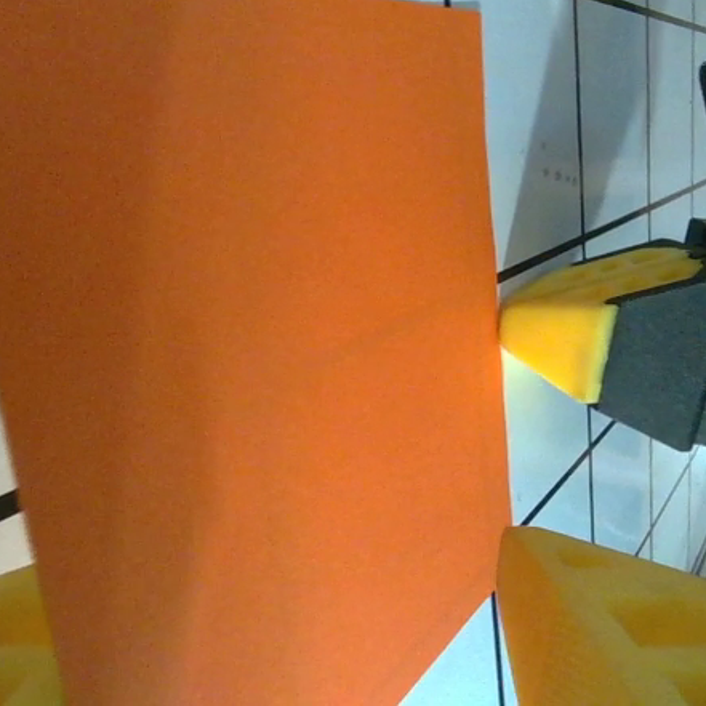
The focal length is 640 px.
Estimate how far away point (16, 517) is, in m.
0.10
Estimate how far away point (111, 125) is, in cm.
10.1
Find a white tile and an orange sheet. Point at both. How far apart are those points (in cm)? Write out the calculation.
White tile: pixel (613, 58), depth: about 28.9 cm
Orange sheet: pixel (218, 168), depth: about 12.0 cm
Difference in the image plane: about 17.7 cm
Depth difference = 28.9 - 12.0 = 16.9 cm
Distance = sqrt(difference in the image plane^2 + depth difference^2) = sqrt(17.7^2 + 16.9^2) = 24.5 cm
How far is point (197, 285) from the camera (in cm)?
11.7
